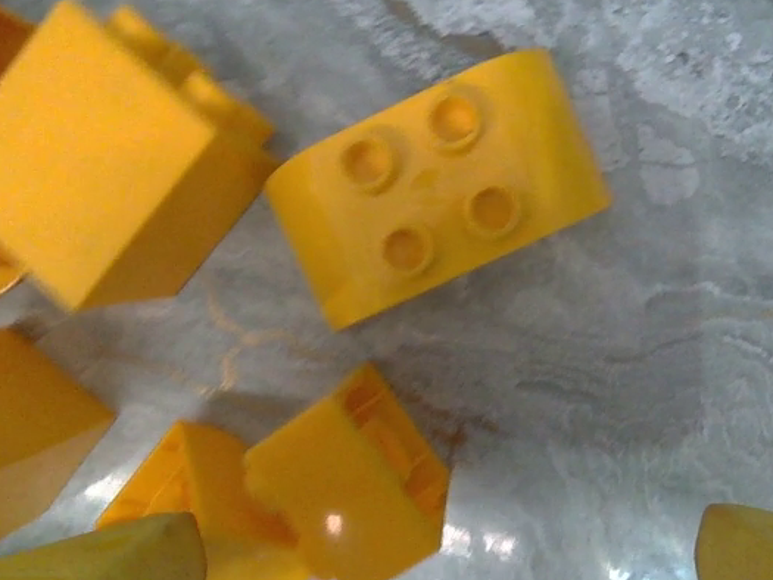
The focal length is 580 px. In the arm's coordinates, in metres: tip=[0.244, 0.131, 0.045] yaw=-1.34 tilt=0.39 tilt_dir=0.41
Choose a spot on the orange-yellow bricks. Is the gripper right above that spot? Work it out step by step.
Orange-yellow bricks: at (440, 184)
Spot straight below the gripper: (454, 519)
Error right in the image ≈ -0.002 m
Error up in the image ≈ 0.058 m
Image right, in the arm's axes = (cos(yaw), sin(yaw)) = (cos(-1.34), sin(-1.34)) = (0.229, -0.973)
Image up, in the arm's axes = (-sin(yaw), cos(yaw)) = (0.973, 0.229)
Move = error right * image right + error up * image up = -0.002 * (0.229, -0.973) + 0.058 * (0.973, 0.229) = (0.056, 0.015) m
Goal = tip + move = (0.244, 0.131) + (0.056, 0.015) = (0.300, 0.146) m
Length of the move = sqrt(0.056^2 + 0.015^2) = 0.058 m
Lined up (within 0.02 m)? 0.058 >= 0.02, so no
